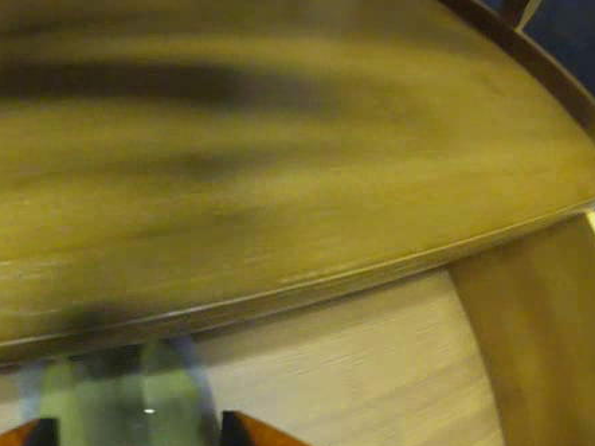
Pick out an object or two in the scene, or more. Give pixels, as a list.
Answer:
- worktop [73, 196]

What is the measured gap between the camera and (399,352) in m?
0.179

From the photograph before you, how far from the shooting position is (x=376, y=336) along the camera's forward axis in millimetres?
178

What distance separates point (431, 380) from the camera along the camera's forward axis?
0.584 feet

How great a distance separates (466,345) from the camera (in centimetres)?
19.4
